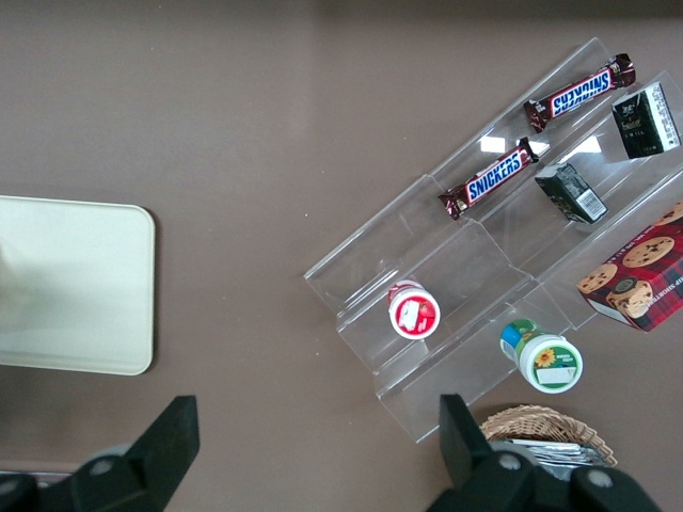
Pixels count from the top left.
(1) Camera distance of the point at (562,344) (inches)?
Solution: Roughly 14.5in.
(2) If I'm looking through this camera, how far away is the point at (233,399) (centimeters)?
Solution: Its depth is about 64.6cm.
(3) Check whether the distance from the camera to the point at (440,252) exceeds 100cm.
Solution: No.
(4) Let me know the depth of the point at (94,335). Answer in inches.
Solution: Its depth is about 25.3in.
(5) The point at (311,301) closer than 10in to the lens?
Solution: No.
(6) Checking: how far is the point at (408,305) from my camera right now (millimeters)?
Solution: Roughly 407mm from the viewpoint.
